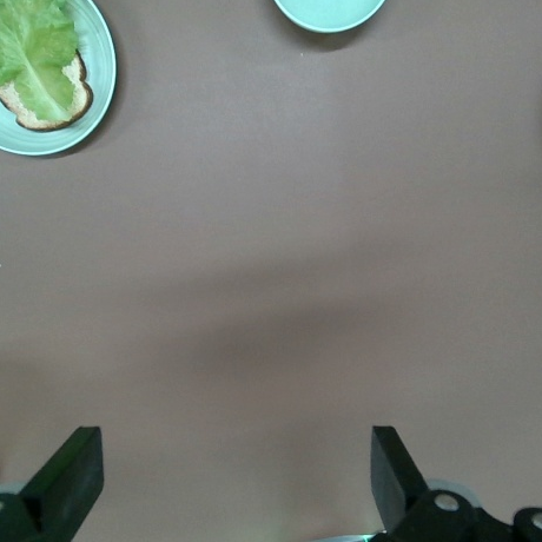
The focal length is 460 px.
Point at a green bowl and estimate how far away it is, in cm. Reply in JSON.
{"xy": [326, 5], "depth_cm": 49.4}
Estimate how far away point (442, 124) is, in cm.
53.5
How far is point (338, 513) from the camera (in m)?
0.647
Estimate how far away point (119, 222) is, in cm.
55.5
